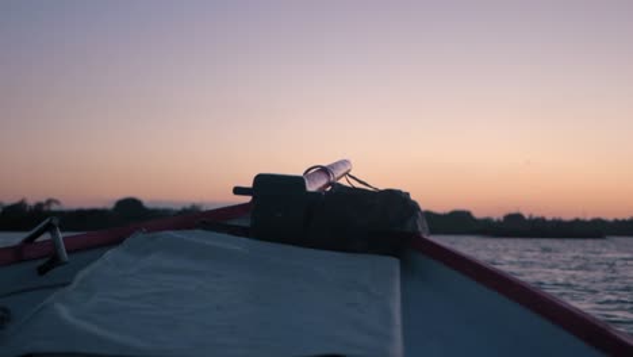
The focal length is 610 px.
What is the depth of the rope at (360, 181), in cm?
491.4
